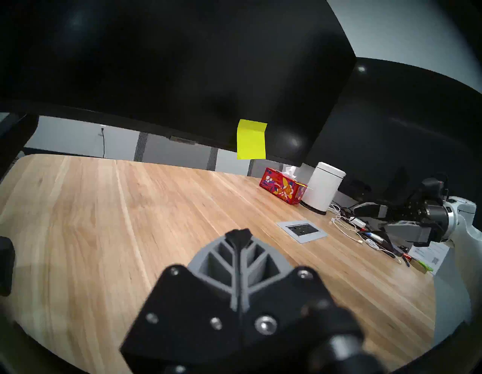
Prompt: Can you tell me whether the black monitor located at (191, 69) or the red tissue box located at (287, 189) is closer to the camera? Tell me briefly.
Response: The black monitor sits closer.

